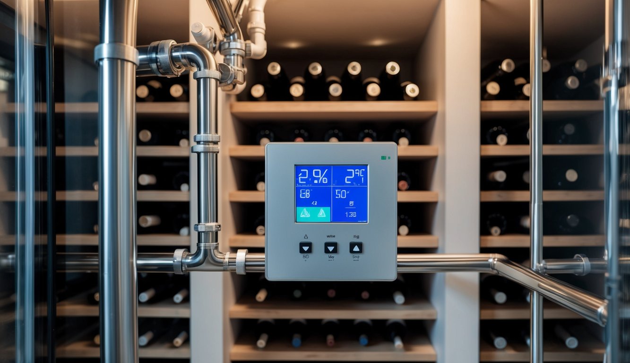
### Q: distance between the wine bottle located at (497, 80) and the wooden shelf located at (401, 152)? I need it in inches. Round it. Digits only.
14

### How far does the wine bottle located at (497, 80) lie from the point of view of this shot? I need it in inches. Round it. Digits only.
49

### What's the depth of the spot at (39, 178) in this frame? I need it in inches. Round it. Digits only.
34

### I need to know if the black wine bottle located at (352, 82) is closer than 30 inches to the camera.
Nope

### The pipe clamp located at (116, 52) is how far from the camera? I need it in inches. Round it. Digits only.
26

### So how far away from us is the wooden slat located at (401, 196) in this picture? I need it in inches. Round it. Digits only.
46

